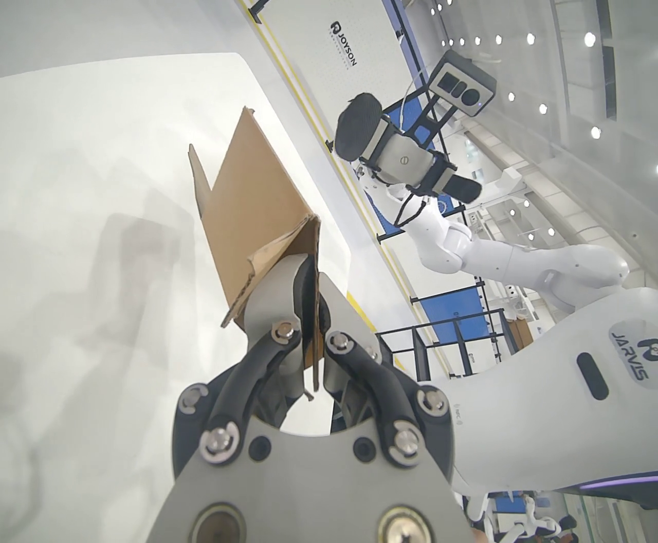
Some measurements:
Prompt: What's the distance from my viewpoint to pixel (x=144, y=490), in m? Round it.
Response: Its depth is about 0.18 m.

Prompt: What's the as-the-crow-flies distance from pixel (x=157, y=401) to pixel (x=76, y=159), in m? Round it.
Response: That's roughly 0.23 m.

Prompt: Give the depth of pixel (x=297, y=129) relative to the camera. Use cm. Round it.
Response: Somewhere near 235 cm.

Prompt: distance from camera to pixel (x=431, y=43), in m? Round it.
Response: Its depth is about 4.30 m.

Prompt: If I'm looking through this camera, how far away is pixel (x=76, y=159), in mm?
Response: Close to 205 mm.

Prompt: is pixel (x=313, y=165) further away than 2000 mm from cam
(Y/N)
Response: Y

